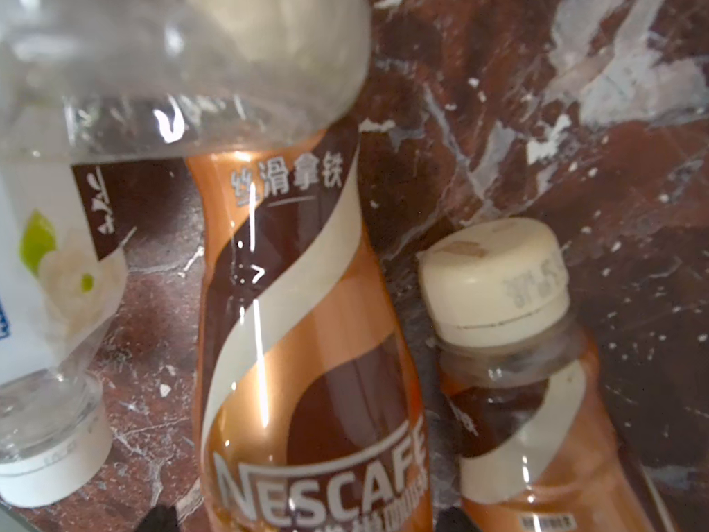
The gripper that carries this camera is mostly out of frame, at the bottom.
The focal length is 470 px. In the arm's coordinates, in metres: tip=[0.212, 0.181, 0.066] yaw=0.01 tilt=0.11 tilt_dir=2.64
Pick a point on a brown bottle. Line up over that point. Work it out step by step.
Brown bottle: pixel (310, 405)
Going straight down, the gripper lands at: (294, 525)
Gap right in the picture ~ 0.002 m
Gap up in the picture ~ 0.022 m
Picture right, in the arm's axes = (cos(yaw), sin(yaw)) = (cos(0.01), sin(0.01)) = (1.000, 0.010)
Picture up, in the arm's axes = (-sin(yaw), cos(yaw)) = (-0.010, 1.000)
Move = gap right * picture right + gap up * picture up = 0.002 * (1.000, 0.010) + 0.022 * (-0.010, 1.000) = (0.002, 0.022) m
Target = tip + move = (0.212, 0.181) + (0.002, 0.022) = (0.214, 0.203) m
Length of the move = sqrt(0.002**2 + 0.022**2) = 0.022 m
Lined up before moving (within 0.02 m)? 0.022 >= 0.02, so no
